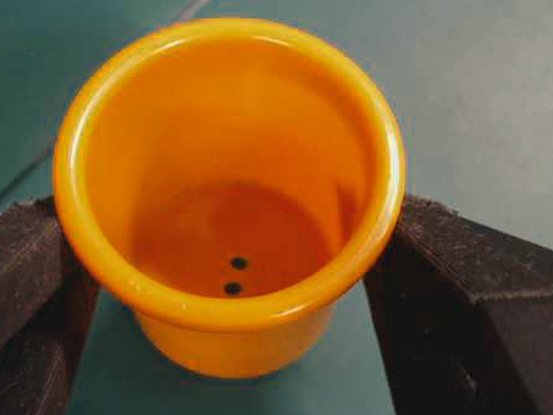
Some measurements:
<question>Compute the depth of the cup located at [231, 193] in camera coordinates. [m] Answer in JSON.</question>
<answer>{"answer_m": 0.162}</answer>
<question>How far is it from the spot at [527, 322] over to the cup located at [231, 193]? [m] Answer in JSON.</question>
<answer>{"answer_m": 0.087}</answer>
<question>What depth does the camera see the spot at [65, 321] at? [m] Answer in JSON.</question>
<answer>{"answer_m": 0.128}</answer>
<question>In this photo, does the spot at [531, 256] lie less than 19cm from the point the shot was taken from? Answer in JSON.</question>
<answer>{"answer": true}</answer>
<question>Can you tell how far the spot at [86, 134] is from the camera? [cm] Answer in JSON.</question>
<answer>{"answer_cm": 12.1}</answer>
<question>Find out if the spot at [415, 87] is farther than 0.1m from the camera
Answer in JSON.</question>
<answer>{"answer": true}</answer>
